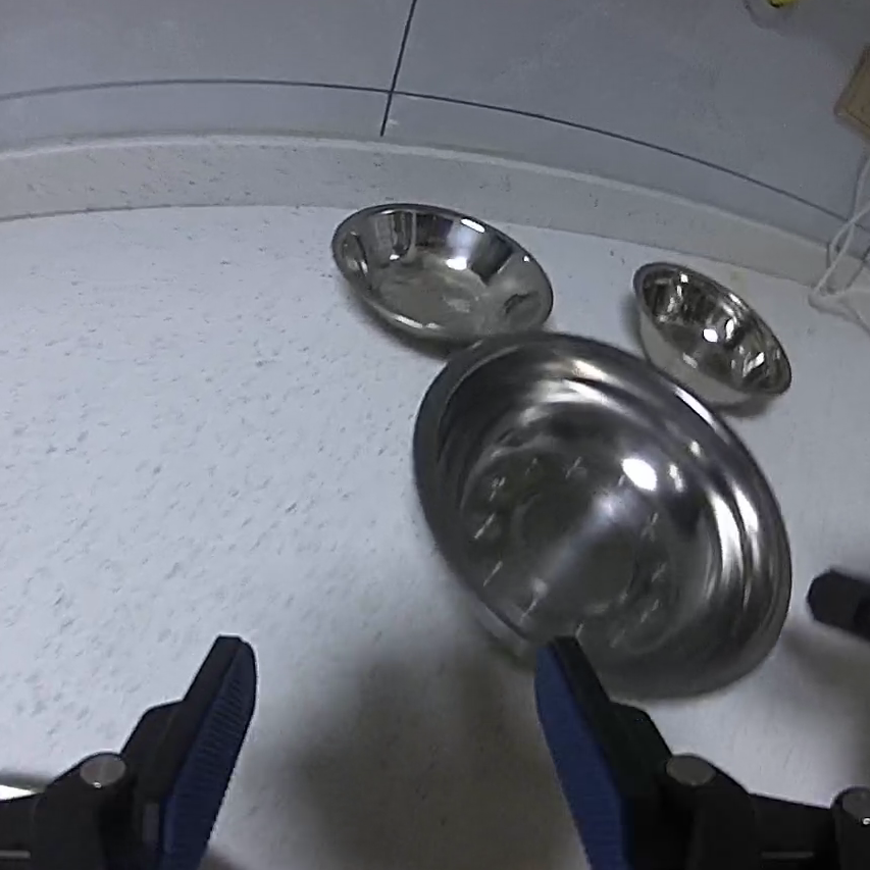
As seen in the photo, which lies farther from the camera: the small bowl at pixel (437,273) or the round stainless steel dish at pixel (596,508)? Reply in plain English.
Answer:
Of the small bowl at pixel (437,273) and the round stainless steel dish at pixel (596,508), the more remote from the camera is the small bowl.
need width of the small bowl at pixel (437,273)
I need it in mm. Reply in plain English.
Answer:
Edge to edge, the small bowl at pixel (437,273) spans 127 millimetres.
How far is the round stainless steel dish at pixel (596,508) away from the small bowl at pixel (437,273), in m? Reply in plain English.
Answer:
The vector from the round stainless steel dish at pixel (596,508) to the small bowl at pixel (437,273) has a length of 0.174 metres.
